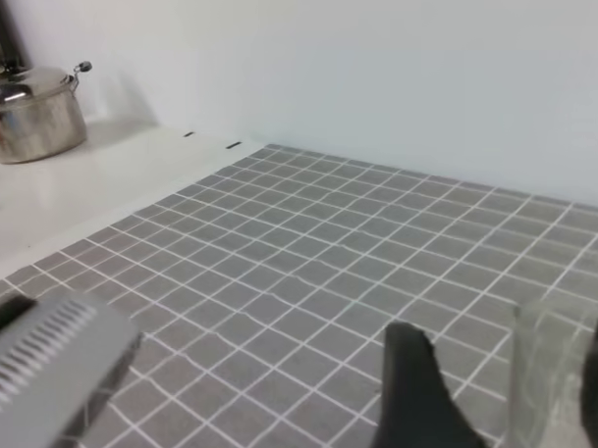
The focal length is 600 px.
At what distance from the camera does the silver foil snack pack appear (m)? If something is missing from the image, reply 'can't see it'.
can't see it
